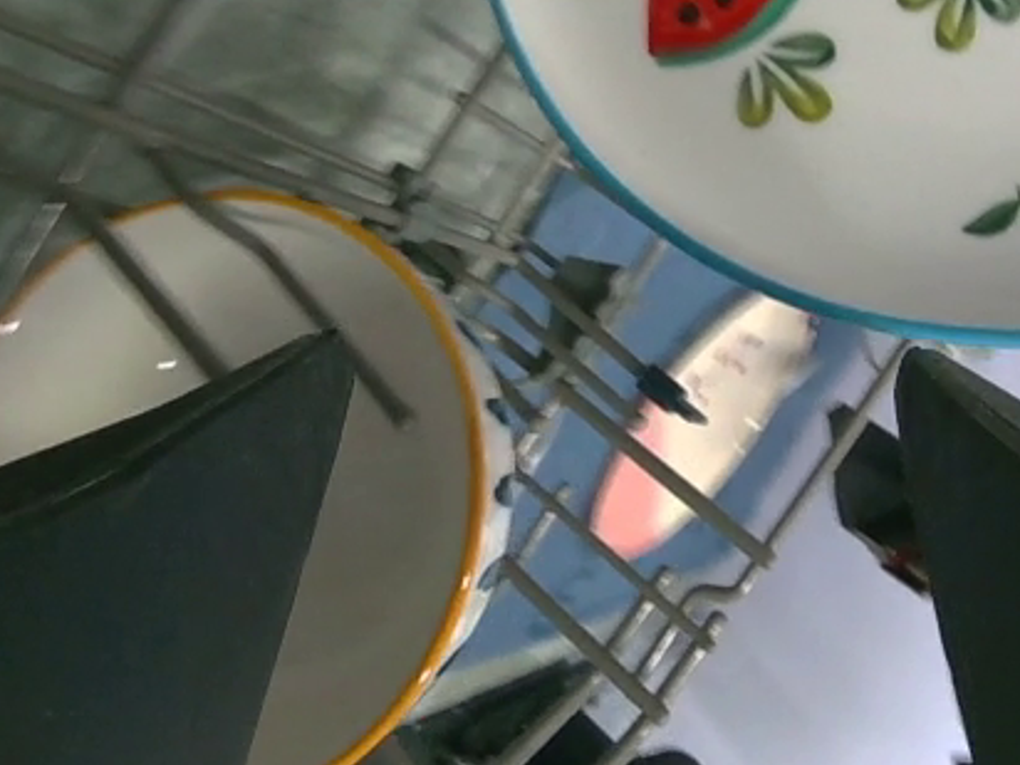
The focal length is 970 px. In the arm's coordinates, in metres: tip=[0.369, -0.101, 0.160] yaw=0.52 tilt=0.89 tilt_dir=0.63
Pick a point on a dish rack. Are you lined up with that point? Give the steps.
Dish rack: at (122, 110)
Where the gripper would land if lowered straight down: (124, 25)
Gap right in the picture ~ -0.008 m
Gap up in the picture ~ -0.018 m
Picture right, in the arm's axes = (cos(yaw), sin(yaw)) = (cos(0.52), sin(0.52)) = (0.868, 0.497)
Picture up, in the arm's axes = (-sin(yaw), cos(yaw)) = (-0.497, 0.868)
Move = gap right * picture right + gap up * picture up = -0.008 * (0.868, 0.497) + (-0.018) * (-0.497, 0.868) = (0.002, -0.020) m
Goal = tip + move = (0.369, -0.101) + (0.002, -0.020) = (0.371, -0.121) m
Distance to move = sqrt(0.002**2 + (-0.020)**2) = 0.02010 m
Lined up (within 0.02 m)? 0.02010 >= 0.02, so no
